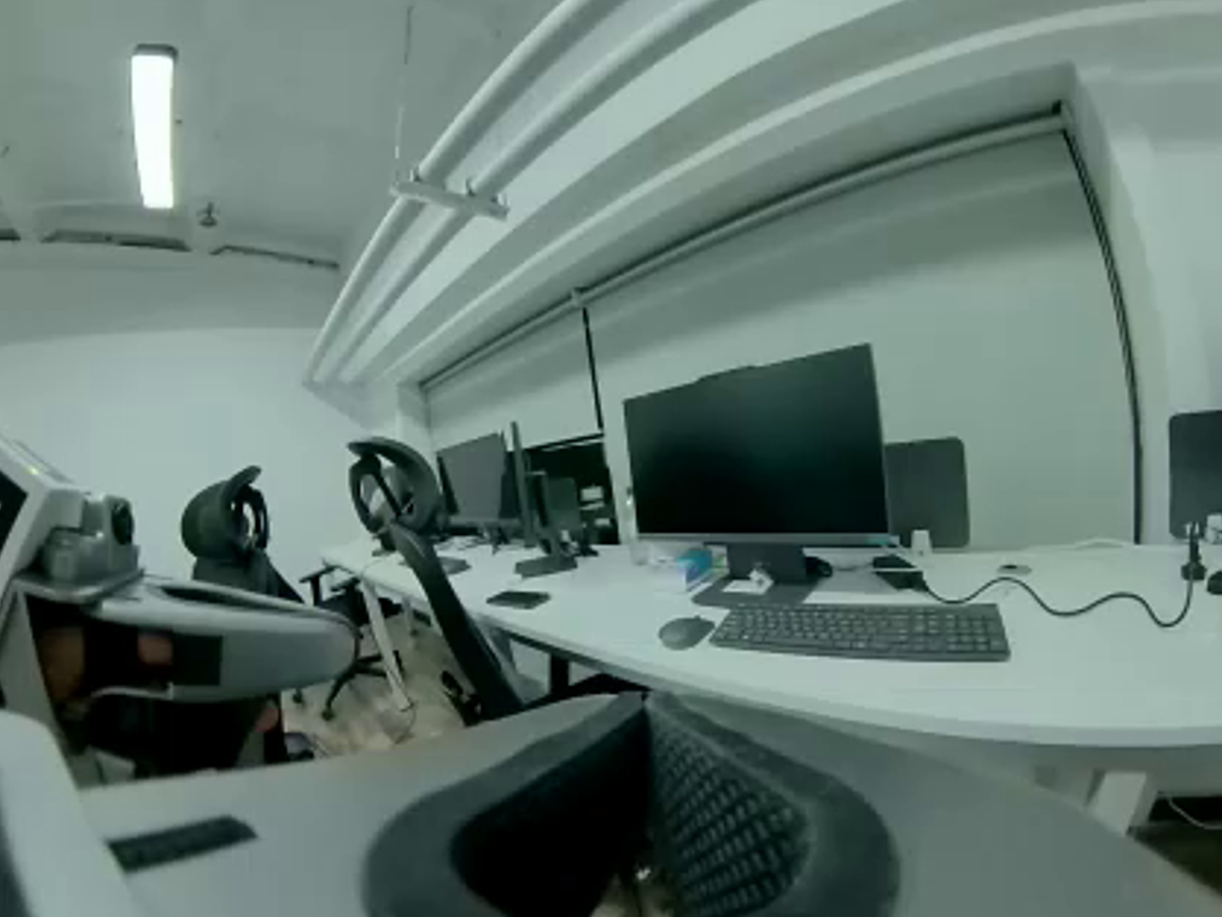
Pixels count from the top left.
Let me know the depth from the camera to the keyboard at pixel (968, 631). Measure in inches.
The keyboard at pixel (968, 631) sits about 20 in away.
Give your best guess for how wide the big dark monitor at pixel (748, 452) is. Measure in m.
Around 0.32 m, I'd say.
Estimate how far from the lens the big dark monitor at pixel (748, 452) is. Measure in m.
That's 0.80 m.
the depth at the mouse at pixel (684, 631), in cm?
Close to 70 cm.
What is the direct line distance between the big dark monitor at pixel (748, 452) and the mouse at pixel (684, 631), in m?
Just about 0.34 m.
